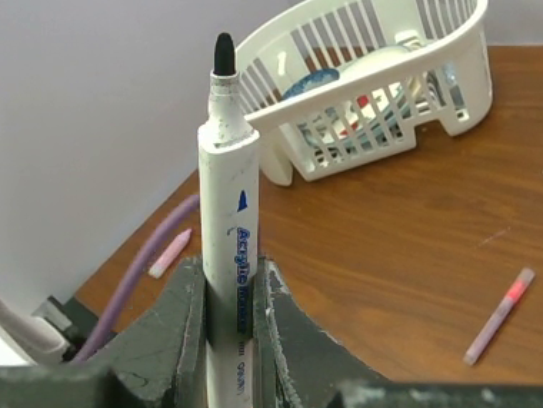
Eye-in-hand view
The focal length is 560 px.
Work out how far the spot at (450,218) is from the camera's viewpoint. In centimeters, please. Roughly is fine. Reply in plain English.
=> From the lens, the spot at (450,218) is about 69 cm away.
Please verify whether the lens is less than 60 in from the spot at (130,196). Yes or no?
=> yes
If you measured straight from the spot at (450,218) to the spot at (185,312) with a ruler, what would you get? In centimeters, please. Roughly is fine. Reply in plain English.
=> The real-world distance between the spot at (450,218) and the spot at (185,312) is approximately 63 cm.
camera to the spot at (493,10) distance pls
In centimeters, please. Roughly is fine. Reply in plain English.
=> Seen from the camera, the spot at (493,10) lies at a depth of 88 cm.
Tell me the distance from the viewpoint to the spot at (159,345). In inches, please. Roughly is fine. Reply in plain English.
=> The estimated depth of the spot at (159,345) from the camera is 3 in.
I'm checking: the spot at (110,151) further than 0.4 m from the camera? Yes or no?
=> yes
